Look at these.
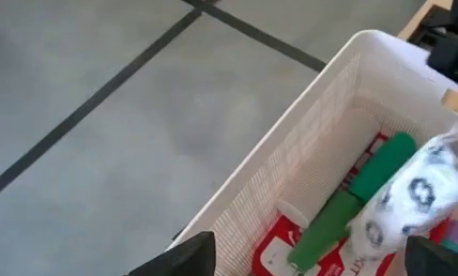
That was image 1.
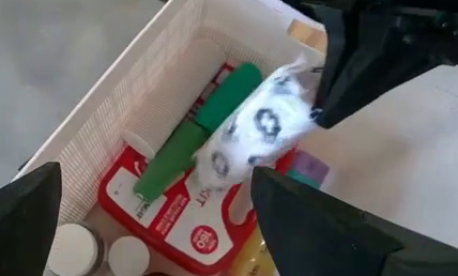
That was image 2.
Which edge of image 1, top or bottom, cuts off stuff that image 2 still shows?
bottom
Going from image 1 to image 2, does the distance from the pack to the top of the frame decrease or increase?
decrease
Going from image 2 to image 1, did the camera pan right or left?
left
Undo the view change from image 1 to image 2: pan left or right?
left
